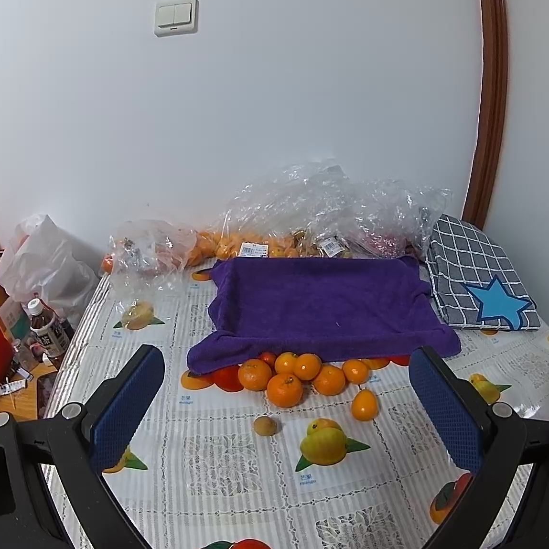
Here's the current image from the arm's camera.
After a horizontal flip of this frame, like a selfie preview, where would the bottle located at (x=44, y=323) appear: left or right?
Right.

After turning this image 90 degrees to the right, is the bottle located at (x=44, y=323) in the top or bottom half?
Top.

